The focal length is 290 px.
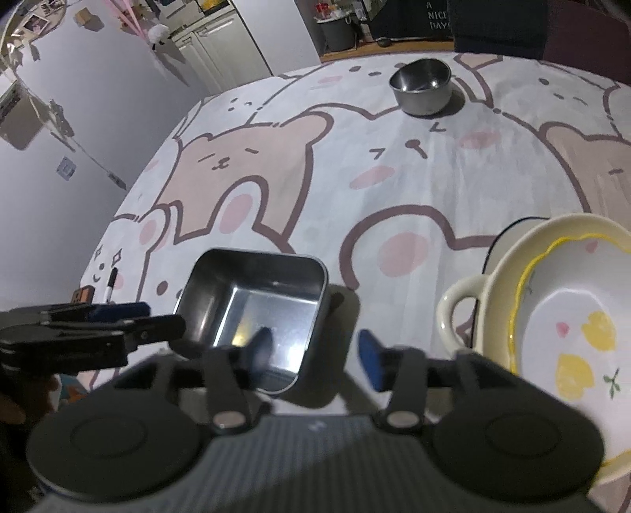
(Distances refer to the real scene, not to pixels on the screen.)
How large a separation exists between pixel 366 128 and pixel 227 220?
219mm

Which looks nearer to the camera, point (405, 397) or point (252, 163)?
point (405, 397)

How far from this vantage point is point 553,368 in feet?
0.459

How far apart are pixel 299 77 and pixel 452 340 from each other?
0.585 meters

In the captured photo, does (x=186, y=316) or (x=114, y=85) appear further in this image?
(x=114, y=85)

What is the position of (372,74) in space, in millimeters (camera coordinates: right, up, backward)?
(99, 343, -430)

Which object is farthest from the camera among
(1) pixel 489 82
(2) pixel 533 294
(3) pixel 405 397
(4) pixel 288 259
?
(1) pixel 489 82

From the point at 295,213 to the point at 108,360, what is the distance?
0.242 m

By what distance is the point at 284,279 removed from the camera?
0.849 ft

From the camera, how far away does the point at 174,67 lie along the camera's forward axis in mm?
857

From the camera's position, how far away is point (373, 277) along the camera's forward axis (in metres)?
0.253

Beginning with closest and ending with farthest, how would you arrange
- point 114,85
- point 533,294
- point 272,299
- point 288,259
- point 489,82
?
point 533,294 → point 288,259 → point 272,299 → point 489,82 → point 114,85

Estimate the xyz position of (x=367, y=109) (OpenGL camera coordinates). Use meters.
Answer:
(0.074, 0.231, -0.377)

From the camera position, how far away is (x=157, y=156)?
1.881ft

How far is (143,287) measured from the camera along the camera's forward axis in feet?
1.183

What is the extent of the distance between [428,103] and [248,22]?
212.6cm

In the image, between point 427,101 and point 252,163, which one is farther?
point 252,163

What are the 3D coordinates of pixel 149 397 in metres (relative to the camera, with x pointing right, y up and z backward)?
(-0.041, -0.031, -0.059)

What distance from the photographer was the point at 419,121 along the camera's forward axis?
13.02 inches

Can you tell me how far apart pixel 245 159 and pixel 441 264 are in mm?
323

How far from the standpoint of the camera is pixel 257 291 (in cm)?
28.1

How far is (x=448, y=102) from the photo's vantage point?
0.332 meters

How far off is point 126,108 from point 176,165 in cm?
55.3
